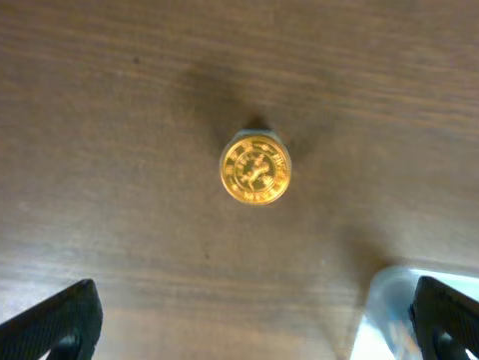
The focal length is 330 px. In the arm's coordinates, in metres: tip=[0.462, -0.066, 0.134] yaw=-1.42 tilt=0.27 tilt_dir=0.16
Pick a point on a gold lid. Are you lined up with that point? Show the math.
Gold lid: at (254, 161)
Spot straight below the gripper: (258, 209)
Error right in the image ~ -0.003 m
Error up in the image ~ 0.028 m
Image right, in the arm's axes = (cos(yaw), sin(yaw)) = (cos(-1.42), sin(-1.42)) = (0.150, -0.989)
Image up, in the arm's axes = (-sin(yaw), cos(yaw)) = (0.989, 0.150)
Move = error right * image right + error up * image up = -0.003 * (0.150, -0.989) + 0.028 * (0.989, 0.150) = (0.027, 0.007) m
New position = tip + move = (0.462, -0.066) + (0.027, 0.007) = (0.489, -0.059) m
Distance to move = sqrt(0.027**2 + 0.007**2) = 0.028 m
Lined up (within 0.02 m)? 0.028 >= 0.02, so no
